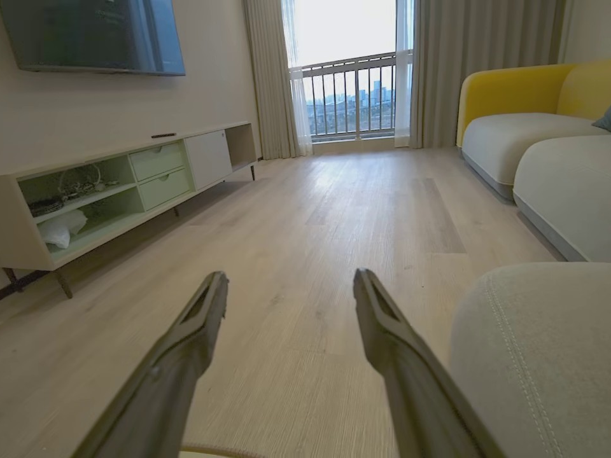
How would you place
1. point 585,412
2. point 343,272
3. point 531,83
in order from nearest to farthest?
point 585,412, point 343,272, point 531,83

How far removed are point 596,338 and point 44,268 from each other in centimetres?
144.8

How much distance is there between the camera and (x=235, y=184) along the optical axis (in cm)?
269.4

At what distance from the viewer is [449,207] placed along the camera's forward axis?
166.6 centimetres

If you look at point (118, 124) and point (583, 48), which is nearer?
point (118, 124)

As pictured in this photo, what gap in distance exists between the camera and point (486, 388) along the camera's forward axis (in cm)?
33.1

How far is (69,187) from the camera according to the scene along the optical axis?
132.2cm

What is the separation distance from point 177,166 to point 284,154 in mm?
2019

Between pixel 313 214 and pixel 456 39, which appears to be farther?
pixel 456 39

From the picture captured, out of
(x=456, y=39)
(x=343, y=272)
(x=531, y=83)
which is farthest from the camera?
(x=456, y=39)

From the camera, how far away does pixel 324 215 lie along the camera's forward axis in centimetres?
175.5

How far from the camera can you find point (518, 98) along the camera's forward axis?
2312mm

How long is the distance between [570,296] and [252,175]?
2.58 meters

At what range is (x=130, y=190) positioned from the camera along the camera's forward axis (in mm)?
1485

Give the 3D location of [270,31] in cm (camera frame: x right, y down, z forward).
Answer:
(-35.3, -201.2, 316.6)

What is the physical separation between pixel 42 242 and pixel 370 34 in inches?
130.07

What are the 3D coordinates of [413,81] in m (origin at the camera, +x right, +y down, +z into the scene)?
(1.055, -1.443, 3.133)

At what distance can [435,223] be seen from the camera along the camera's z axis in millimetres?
1496

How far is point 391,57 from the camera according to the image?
3.20 meters

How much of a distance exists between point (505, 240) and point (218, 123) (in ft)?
7.67

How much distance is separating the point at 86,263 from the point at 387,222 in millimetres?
1503

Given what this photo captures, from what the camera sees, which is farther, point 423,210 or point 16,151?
point 423,210

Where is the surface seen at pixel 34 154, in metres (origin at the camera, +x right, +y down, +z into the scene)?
(-1.181, -0.324, 1.284)
